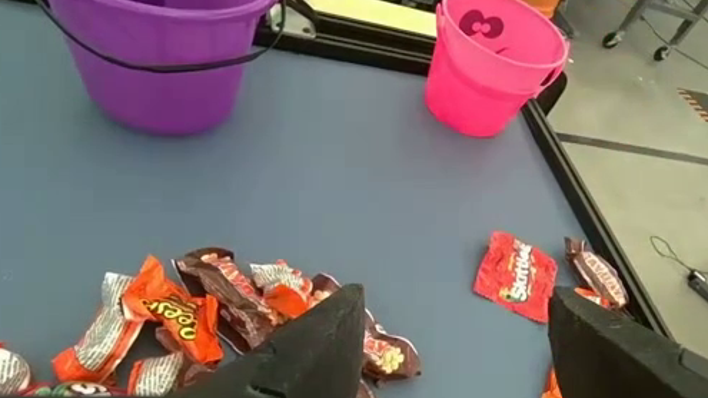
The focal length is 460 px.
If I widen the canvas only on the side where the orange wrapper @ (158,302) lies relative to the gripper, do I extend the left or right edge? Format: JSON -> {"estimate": "left"}
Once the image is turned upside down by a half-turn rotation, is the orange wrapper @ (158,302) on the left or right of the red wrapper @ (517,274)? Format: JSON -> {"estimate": "right"}
